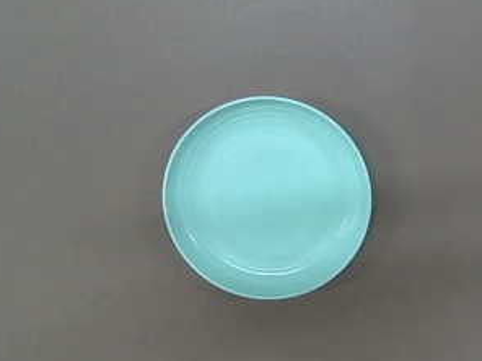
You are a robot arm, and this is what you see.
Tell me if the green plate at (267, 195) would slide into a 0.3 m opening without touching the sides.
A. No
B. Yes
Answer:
B. Yes
